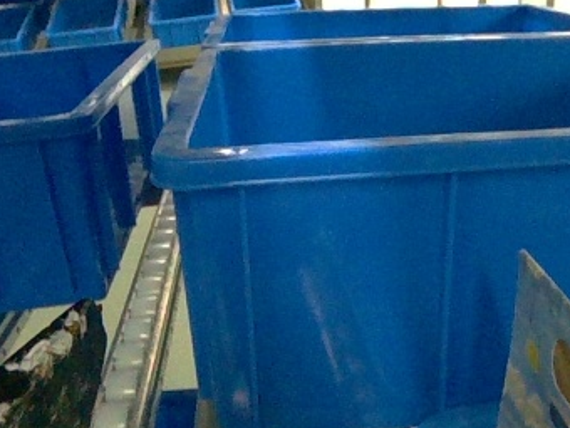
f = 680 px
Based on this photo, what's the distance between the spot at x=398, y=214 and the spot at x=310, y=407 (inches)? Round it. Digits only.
5
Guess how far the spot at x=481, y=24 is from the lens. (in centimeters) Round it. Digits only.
91
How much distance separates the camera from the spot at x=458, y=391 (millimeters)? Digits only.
370
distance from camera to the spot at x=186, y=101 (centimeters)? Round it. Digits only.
41
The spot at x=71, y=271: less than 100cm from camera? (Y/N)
Y
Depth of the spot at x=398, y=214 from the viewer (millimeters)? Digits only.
320
